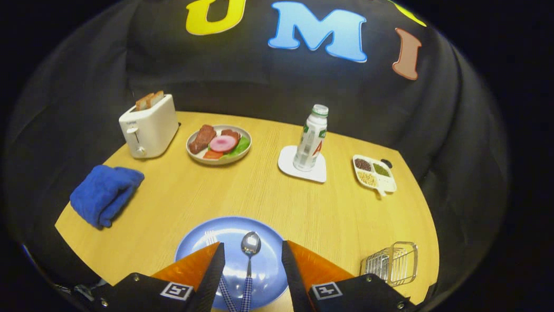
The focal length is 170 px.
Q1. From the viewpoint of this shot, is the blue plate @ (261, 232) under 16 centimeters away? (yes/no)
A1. No

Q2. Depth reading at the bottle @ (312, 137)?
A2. 41.1 centimeters

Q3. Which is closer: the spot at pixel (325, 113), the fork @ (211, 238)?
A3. The fork @ (211, 238)

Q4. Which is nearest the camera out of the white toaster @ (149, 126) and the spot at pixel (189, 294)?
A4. The spot at pixel (189, 294)

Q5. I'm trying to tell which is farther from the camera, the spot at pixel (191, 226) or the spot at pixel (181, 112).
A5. The spot at pixel (181, 112)

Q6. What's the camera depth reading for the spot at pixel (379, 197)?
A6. 43.6 centimeters

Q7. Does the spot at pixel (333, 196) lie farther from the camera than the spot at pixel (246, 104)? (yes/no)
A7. No

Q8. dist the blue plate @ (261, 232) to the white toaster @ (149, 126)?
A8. 42.3 centimeters

